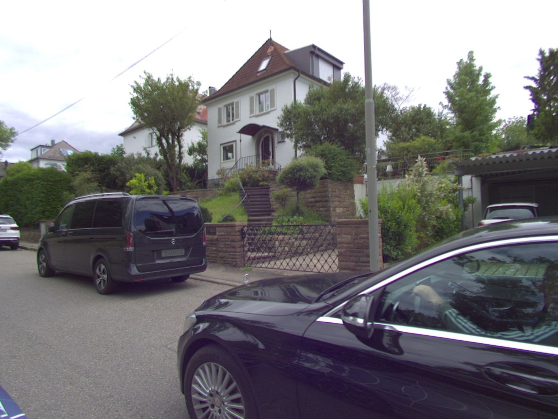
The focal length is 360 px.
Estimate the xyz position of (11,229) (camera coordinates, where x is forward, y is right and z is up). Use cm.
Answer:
(1615, -1224, -89)

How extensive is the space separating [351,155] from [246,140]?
10052 mm

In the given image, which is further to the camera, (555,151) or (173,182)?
(173,182)

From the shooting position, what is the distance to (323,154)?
14.4 metres

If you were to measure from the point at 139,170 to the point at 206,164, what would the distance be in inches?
541

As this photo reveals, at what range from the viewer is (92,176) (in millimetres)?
19900

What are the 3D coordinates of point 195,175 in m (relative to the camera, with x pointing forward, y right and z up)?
(28.13, -6.59, 2.57)

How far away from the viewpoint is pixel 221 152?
25.1 metres

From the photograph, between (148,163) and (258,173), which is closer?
(258,173)

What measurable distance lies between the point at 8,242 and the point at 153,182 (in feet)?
22.4

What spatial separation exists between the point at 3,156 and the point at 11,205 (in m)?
34.3

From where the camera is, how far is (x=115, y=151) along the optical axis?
80.4ft

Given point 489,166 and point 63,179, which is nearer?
point 489,166

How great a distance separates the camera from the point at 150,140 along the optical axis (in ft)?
107

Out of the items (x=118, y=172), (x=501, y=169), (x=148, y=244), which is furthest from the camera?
(x=118, y=172)

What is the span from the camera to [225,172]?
22.1m

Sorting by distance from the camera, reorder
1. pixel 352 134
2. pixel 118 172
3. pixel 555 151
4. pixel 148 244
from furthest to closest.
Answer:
pixel 118 172 > pixel 352 134 > pixel 555 151 > pixel 148 244

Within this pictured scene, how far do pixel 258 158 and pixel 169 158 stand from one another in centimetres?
639

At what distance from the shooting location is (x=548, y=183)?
13887mm

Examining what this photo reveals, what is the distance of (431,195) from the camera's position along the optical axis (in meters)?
9.58

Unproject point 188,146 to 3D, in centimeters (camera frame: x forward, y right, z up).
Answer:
(3107, -792, 536)

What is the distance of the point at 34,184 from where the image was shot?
66.9 feet

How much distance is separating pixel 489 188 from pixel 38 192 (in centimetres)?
2265
